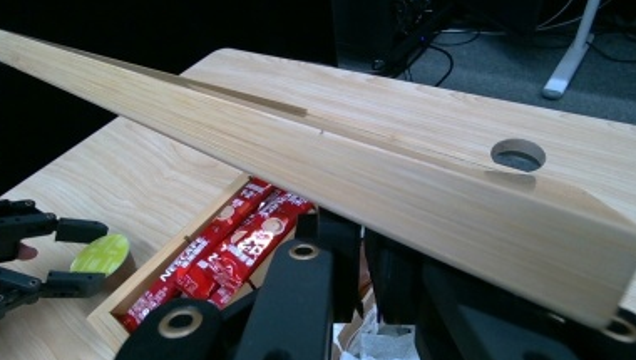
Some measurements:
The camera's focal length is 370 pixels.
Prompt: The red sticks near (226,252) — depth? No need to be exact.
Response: Around 25cm.

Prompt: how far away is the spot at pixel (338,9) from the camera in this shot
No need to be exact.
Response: Around 161cm.

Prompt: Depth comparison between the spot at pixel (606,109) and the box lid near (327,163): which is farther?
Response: The spot at pixel (606,109).

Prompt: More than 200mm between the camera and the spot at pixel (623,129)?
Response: Yes.

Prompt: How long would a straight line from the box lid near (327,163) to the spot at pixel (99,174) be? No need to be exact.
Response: Around 51cm.

